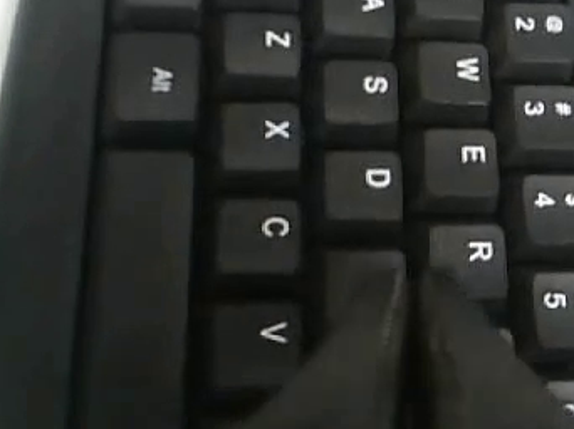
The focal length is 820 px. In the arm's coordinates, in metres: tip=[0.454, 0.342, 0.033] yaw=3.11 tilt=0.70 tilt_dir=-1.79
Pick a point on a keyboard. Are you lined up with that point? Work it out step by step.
Keyboard: pixel (314, 52)
Where the gripper would land, going straight down: (384, 380)
Error right in the picture ≈ -0.015 m
Error up in the picture ≈ 0.062 m
Picture right, in the arm's axes = (cos(yaw), sin(yaw)) = (cos(3.11), sin(3.11)) = (-1.000, 0.032)
Picture up, in the arm's axes = (-sin(yaw), cos(yaw)) = (-0.032, -1.000)
Move = error right × picture right + error up × picture up = -0.015 × (-1.000, 0.032) + 0.062 × (-0.032, -1.000) = (0.013, -0.062) m
New position = tip + move = (0.454, 0.342) + (0.013, -0.062) = (0.467, 0.280) m
Length of the move = √(0.013² + (-0.062)²) = 0.063 m
Lined up (within 0.02 m)? 0.063 ≥ 0.02, so no
